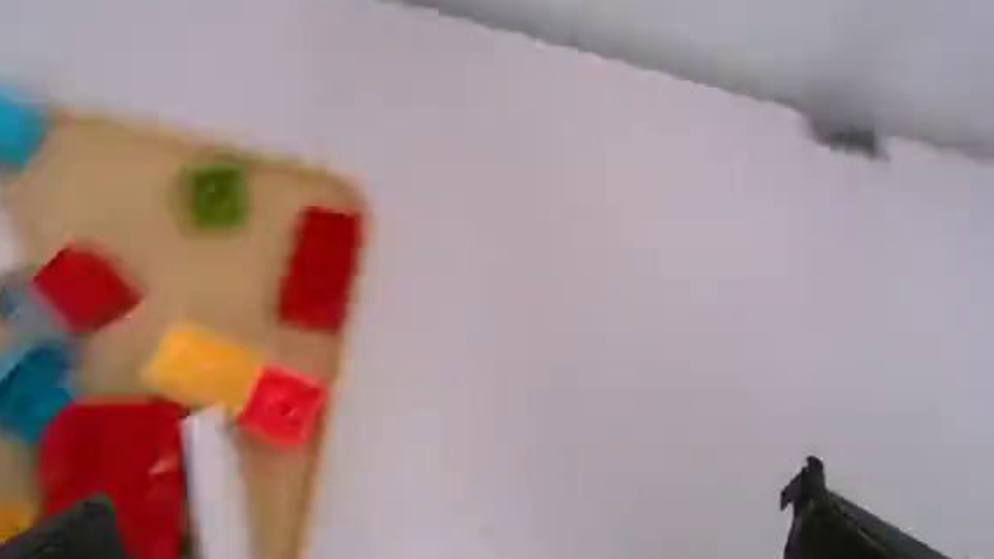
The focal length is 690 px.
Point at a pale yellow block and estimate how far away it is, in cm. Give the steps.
Position in the image: (196, 367)
Edges: (158, 348), (249, 393)
Size in the image = sqrt((249 - 158)^2 + (393 - 348)^2) = 102 px
Real size ≈ 4.8 cm
Depth = focal length * real size / size in the image = 690 * 4.8 / 102 = 32.5 cm
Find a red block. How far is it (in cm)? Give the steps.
Position in the image: (324, 257)
Edges: (290, 263), (352, 275)
Size in the image = sqrt((352 - 290)^2 + (275 - 263)^2) = 63 px
Real size ≈ 3.2 cm
Depth = focal length * real size / size in the image = 690 * 3.2 / 63 = 35.0 cm
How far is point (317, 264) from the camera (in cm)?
35.7
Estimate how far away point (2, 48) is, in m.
0.40
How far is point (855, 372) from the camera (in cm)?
42.9
